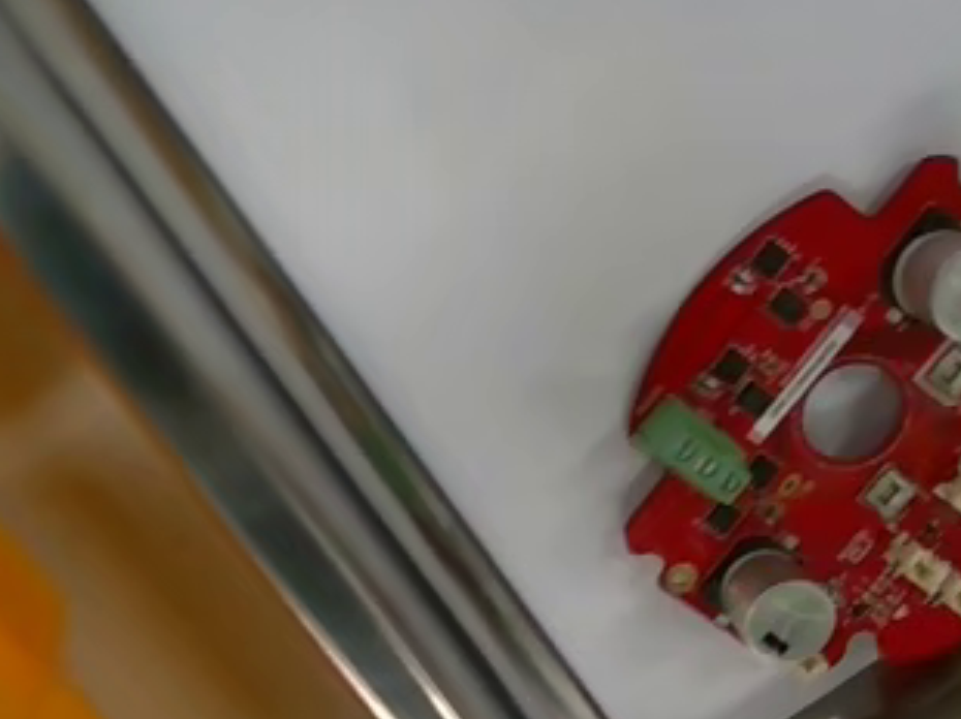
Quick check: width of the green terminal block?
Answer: The true width of the green terminal block is 1.0 cm.
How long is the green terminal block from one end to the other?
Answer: From one end to the other, the green terminal block is roughly 2.1 cm.
